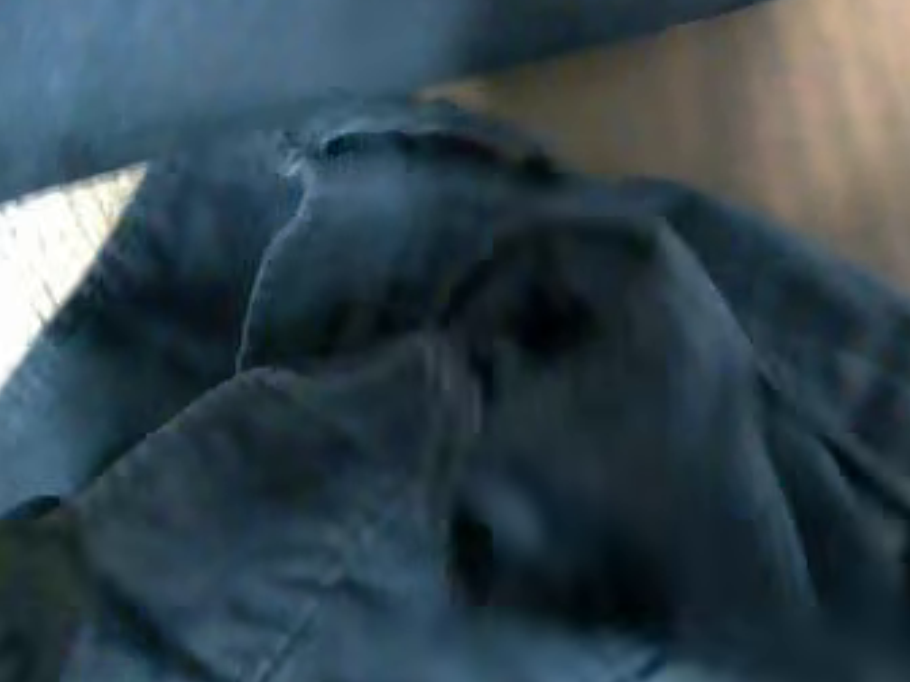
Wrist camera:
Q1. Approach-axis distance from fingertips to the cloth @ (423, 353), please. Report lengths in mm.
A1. 49

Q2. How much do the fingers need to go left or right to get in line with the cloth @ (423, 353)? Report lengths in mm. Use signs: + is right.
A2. -11

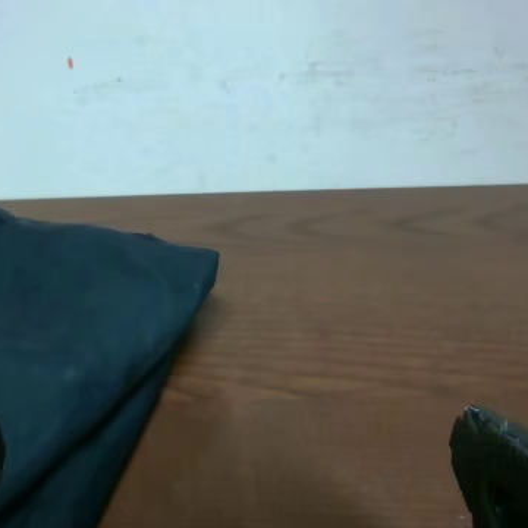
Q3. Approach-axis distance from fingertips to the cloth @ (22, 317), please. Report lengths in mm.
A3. 184

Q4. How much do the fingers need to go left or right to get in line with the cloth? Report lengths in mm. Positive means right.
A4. -130

